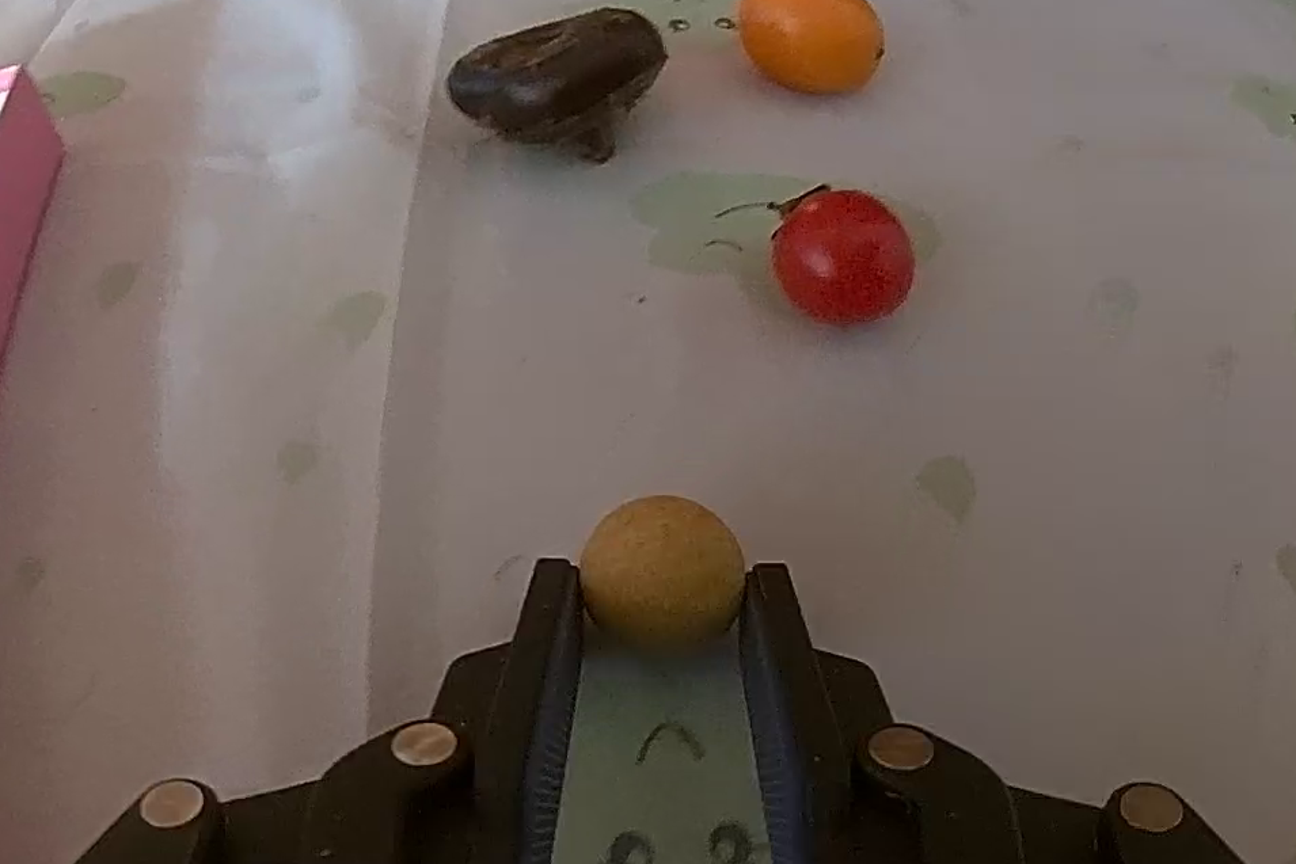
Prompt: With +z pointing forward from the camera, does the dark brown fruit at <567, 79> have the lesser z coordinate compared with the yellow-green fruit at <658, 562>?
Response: no

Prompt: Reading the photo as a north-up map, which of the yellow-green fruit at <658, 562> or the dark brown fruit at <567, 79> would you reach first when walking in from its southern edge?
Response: the yellow-green fruit

